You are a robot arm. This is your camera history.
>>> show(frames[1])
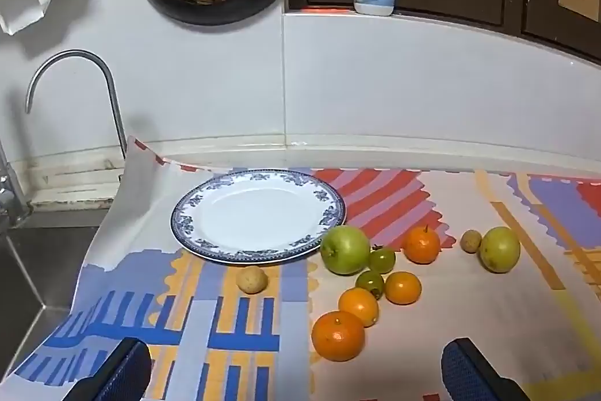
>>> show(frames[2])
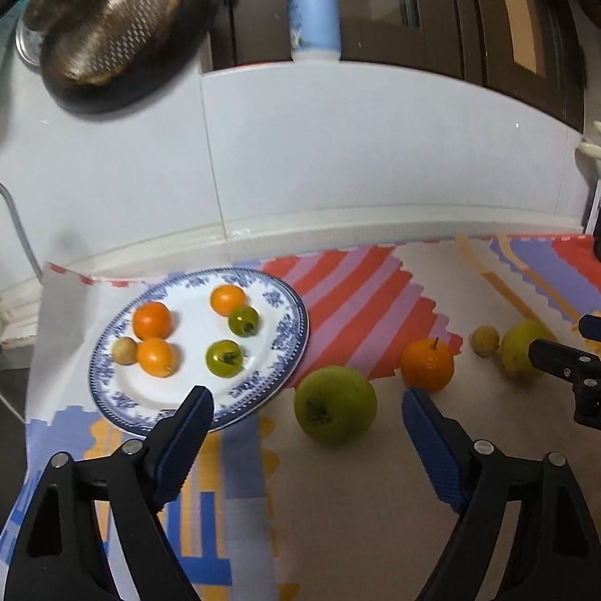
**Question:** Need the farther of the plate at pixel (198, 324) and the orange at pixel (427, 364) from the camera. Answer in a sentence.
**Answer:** Comparing the orange at pixel (427, 364) and the plate at pixel (198, 324), the more distant object is the plate.

